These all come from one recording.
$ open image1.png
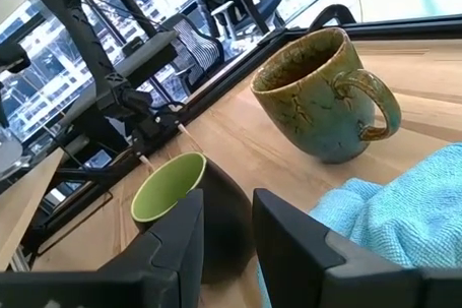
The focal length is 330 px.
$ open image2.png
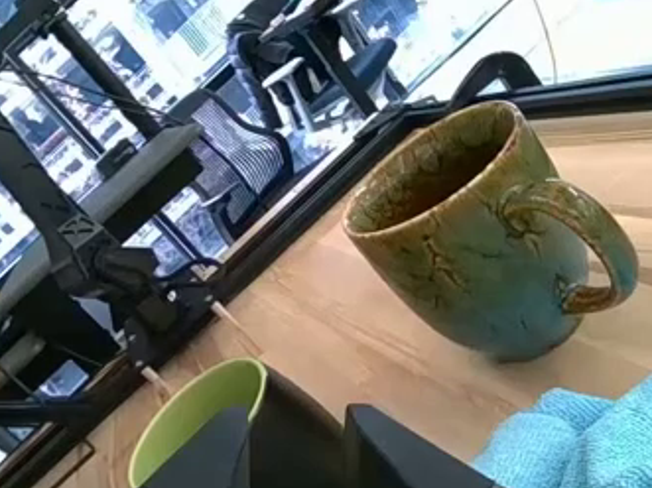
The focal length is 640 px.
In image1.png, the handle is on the right.
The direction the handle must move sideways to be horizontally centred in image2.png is left.
